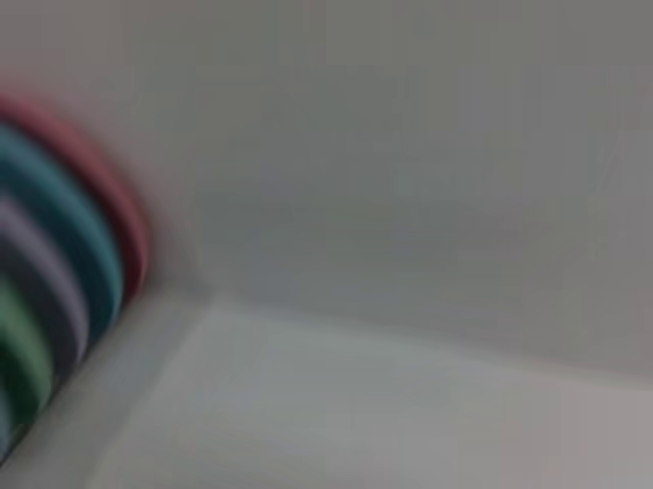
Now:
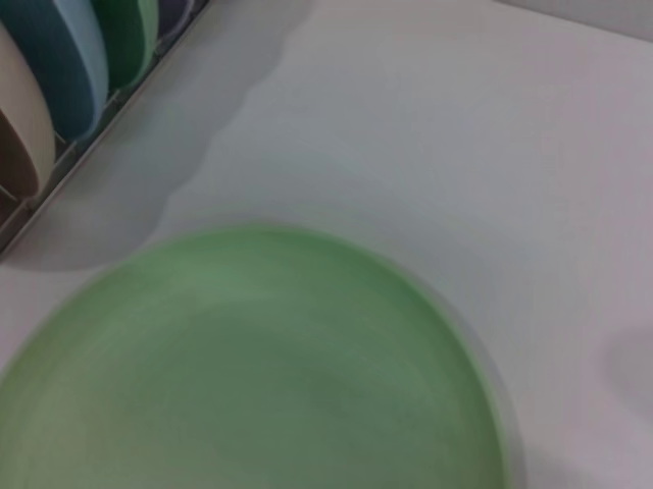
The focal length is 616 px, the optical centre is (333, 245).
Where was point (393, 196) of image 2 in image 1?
out of view
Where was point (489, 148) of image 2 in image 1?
[318, 454]
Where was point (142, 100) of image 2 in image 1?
[37, 445]
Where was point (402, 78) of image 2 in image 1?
[251, 401]
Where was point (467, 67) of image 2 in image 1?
[300, 386]
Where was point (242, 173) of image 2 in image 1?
out of view
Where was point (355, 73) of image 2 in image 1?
[215, 400]
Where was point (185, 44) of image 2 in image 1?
[77, 390]
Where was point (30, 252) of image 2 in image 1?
out of view
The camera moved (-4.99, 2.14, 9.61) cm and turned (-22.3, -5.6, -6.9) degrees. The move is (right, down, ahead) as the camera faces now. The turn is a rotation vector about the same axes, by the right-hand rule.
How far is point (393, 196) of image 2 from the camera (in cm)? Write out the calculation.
In image 1: out of view, so can't triangulate
Depth by eye ≈ 28.3 cm
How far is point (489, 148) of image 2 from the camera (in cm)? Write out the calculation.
In image 1: (318, 454)
Lens distortion: small
Without the rotation = (318, 454) rotated by (22.3, 5.6, 6.9) degrees = (368, 208)
Parallax in x = 368 - 489 = -121 px
Pixels from centre = 368 - 333 = 35 px
Depth = (focal length * move right - pixels from centre * move ahead) / parallax = (616 * (-4.99) - 35 * 9.61) / (-121) = (-3073.84 - 336.35) / (-121) = -3410.19 / (-121) = 28.2 cm
